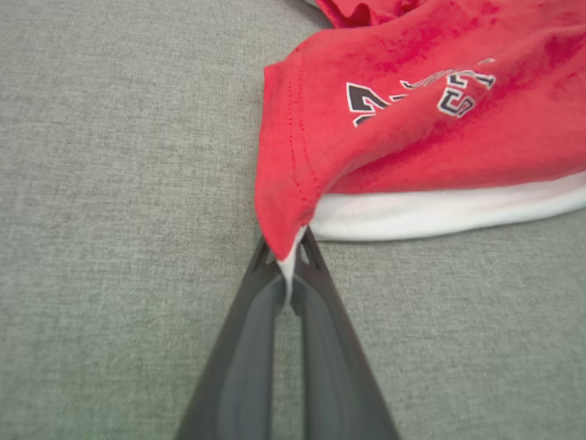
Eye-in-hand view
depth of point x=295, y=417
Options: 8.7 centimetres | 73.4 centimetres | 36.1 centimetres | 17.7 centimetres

8.7 centimetres

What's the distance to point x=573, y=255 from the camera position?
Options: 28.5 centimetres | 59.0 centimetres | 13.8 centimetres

13.8 centimetres

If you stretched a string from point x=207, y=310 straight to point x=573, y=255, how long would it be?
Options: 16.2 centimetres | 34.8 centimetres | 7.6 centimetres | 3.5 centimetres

16.2 centimetres

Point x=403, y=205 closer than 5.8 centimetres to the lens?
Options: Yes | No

No

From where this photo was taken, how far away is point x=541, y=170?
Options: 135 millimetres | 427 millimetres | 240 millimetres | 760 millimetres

135 millimetres

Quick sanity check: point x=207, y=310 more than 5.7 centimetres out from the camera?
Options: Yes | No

Yes

